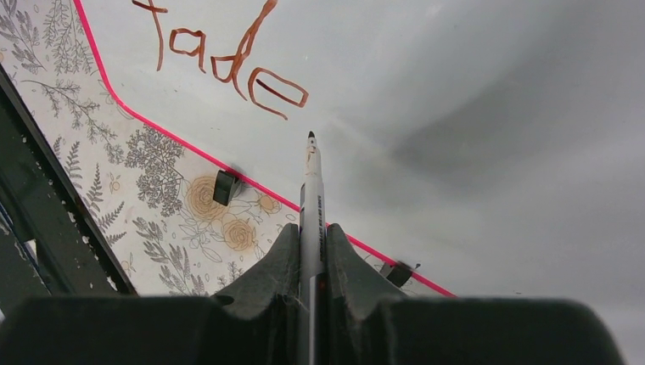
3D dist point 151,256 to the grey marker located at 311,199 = 9.6 inches.
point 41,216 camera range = 13.5 inches.
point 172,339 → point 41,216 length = 15.9 inches.
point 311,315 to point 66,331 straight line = 2.8 inches.
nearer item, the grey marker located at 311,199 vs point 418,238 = The grey marker located at 311,199.
